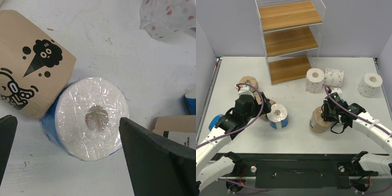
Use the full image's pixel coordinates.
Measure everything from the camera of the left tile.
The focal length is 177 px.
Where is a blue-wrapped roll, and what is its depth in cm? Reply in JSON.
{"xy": [93, 118], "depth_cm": 22.7}
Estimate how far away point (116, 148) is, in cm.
23.8
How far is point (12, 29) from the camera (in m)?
0.20
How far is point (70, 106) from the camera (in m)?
0.22
